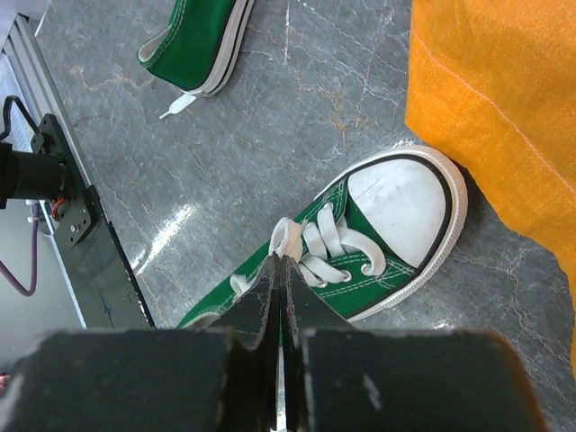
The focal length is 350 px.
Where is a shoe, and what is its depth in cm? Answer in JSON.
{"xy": [379, 231], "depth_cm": 21.7}
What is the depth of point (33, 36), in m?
0.553
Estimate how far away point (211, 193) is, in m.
0.349
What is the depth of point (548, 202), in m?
0.162
